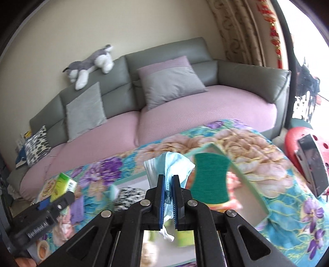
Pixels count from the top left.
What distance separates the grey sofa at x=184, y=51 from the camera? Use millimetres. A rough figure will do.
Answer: Approximately 881 mm
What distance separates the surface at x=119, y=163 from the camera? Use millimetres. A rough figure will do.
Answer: Approximately 419 mm
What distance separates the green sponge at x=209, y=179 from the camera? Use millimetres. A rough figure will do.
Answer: Approximately 202 mm
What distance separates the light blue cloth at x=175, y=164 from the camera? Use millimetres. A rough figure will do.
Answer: Approximately 138 mm
